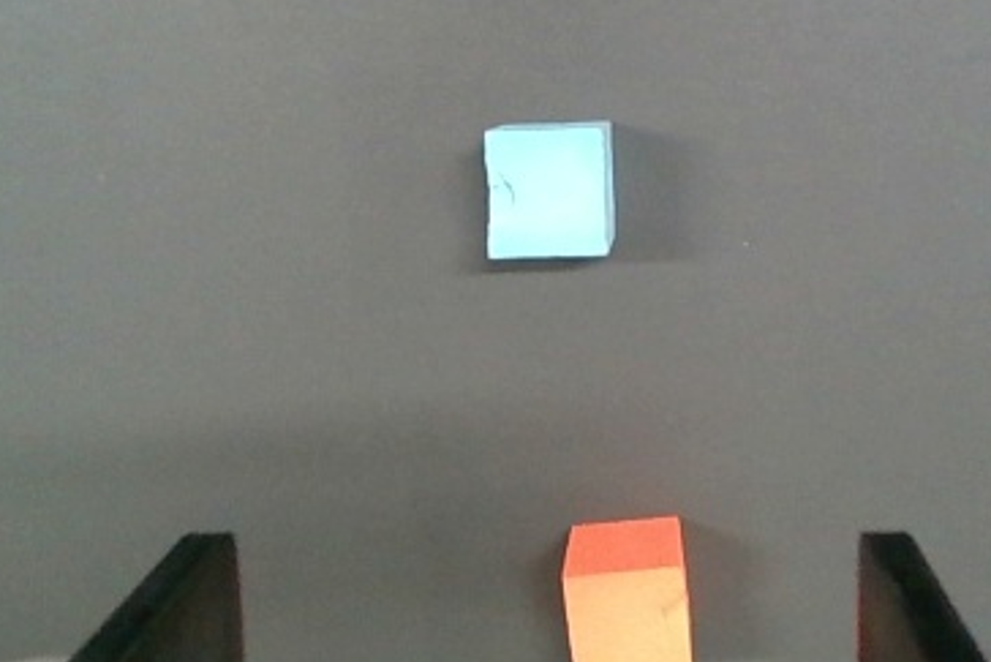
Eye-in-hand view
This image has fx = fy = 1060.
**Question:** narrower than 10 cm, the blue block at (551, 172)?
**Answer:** Yes.

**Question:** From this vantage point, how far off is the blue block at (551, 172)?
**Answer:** Approx. 52.7 cm.

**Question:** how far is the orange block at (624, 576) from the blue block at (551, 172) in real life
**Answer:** Approx. 20.7 cm.

